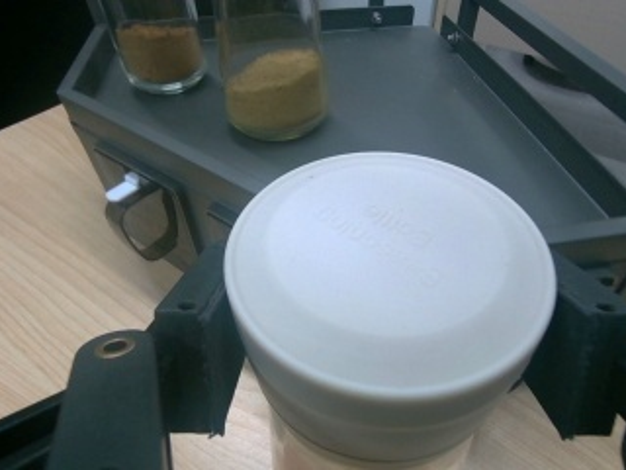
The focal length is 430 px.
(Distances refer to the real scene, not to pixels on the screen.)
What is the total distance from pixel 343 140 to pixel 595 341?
24.1 centimetres

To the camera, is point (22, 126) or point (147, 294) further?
point (22, 126)

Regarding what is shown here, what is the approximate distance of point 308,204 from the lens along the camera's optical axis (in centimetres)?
8.1

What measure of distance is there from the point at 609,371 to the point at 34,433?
0.090m

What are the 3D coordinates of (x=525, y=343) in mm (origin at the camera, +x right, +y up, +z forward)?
(31, -16, 60)

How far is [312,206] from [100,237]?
0.403 m

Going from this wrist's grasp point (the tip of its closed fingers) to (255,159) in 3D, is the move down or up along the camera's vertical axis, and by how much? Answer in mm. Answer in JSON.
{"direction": "up", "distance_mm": 56}

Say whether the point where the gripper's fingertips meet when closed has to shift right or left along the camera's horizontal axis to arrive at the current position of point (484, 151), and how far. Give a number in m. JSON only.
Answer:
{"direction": "right", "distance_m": 0.100}

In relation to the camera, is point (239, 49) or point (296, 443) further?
point (239, 49)

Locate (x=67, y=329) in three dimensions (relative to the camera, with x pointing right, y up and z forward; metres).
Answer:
(-0.197, -0.077, 0.352)

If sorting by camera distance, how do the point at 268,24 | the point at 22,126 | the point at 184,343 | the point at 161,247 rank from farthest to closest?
the point at 22,126 > the point at 161,247 > the point at 268,24 > the point at 184,343

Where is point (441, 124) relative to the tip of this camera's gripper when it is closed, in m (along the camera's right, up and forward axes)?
(0.078, 0.087, 0.192)

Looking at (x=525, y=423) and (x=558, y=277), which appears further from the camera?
(x=525, y=423)

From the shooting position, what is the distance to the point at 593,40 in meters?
1.211

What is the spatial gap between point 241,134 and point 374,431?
26.4 cm

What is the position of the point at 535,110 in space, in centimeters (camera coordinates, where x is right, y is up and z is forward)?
(15.8, 8.8, 29.3)

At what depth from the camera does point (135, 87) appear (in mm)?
349

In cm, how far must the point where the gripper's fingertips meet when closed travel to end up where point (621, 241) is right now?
15.8

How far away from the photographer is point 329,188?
84 mm

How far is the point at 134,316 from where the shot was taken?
36.0 centimetres

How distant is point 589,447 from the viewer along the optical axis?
0.273 metres

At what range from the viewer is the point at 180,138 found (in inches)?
11.84

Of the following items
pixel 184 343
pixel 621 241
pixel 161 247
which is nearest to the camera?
pixel 184 343

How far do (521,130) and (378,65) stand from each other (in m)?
0.139

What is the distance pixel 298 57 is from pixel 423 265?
0.230 m

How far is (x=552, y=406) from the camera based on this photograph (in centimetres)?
7.7

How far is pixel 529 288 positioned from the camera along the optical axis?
66mm
